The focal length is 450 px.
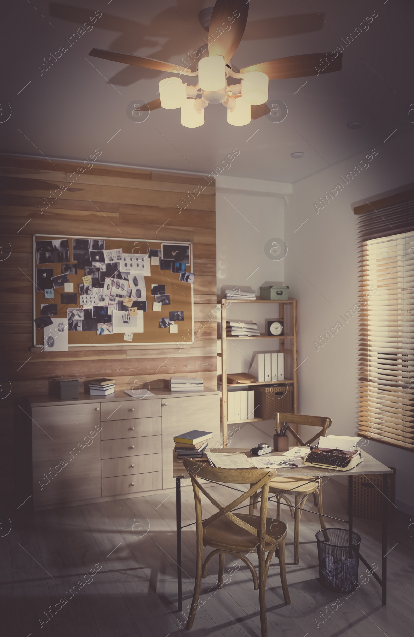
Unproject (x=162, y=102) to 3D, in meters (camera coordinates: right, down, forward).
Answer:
(-0.22, -1.04, 2.16)

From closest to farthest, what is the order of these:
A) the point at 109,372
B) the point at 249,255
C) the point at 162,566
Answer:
1. the point at 162,566
2. the point at 109,372
3. the point at 249,255

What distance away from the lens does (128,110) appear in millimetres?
3012

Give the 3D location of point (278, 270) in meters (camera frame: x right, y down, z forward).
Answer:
(0.80, -0.53, 5.00)

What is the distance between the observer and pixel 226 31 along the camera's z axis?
1807 mm

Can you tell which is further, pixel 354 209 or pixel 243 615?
pixel 354 209

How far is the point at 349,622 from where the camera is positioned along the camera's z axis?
218cm

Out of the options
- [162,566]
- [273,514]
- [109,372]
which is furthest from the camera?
[109,372]

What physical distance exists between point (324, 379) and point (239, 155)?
7.30 ft

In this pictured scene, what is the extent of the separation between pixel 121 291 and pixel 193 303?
2.31 feet

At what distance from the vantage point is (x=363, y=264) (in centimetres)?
381

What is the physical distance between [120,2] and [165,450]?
3.15m

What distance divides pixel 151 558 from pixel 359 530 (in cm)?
144

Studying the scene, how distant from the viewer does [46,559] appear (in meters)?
2.80

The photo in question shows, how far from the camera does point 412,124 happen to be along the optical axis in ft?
10.6

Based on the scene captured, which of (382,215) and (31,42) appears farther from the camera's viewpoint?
(382,215)

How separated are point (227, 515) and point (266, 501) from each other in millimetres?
226

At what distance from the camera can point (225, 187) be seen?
179 inches

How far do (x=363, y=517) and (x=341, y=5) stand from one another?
10.6ft

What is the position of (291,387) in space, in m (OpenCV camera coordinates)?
(0.88, 0.72, 4.66)

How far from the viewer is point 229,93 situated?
2217mm

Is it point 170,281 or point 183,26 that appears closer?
point 183,26

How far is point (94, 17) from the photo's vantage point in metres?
2.14
